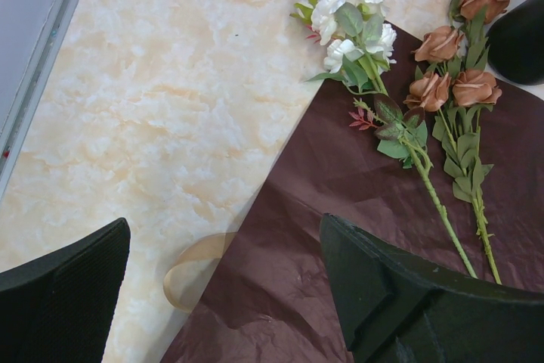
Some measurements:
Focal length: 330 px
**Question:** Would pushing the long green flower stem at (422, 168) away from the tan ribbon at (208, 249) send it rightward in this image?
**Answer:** yes

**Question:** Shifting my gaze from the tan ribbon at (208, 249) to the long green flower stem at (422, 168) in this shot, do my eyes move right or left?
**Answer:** right

